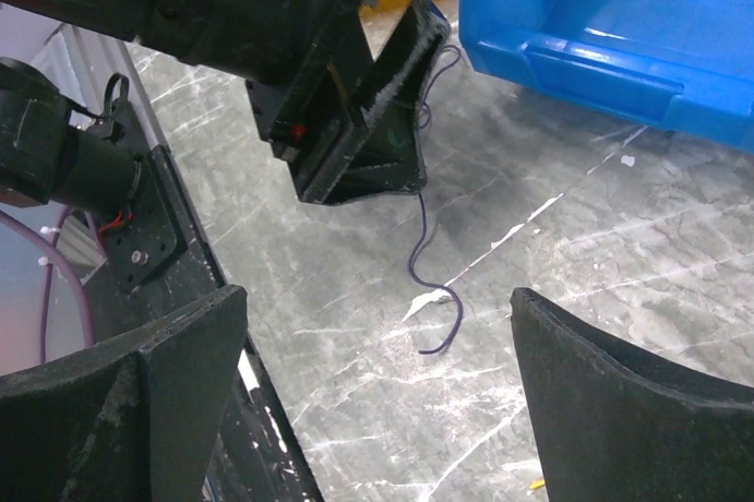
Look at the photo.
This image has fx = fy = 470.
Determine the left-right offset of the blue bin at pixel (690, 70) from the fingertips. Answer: Right: 13.2 centimeters
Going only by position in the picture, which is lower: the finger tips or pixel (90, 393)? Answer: Pixel (90, 393)
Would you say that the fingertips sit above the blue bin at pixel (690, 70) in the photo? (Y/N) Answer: N
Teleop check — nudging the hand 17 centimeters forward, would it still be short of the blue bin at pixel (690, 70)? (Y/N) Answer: N
